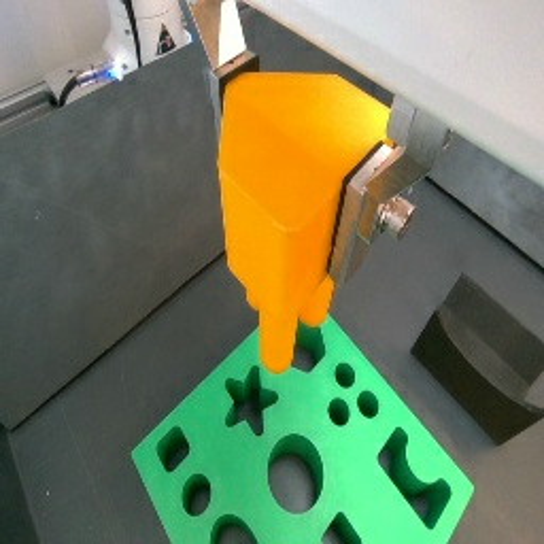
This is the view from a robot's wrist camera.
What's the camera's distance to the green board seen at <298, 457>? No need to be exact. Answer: ~0.36 metres
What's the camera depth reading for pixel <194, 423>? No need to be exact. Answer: ~0.32 metres
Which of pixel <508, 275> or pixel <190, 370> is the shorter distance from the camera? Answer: Pixel <190, 370>
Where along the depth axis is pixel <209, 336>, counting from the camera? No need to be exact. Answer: ~0.42 metres
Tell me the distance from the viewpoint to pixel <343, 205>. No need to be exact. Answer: ~0.12 metres
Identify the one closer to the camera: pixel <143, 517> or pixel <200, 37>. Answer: Pixel <200, 37>
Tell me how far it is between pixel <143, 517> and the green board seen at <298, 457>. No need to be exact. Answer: ~0.16 metres
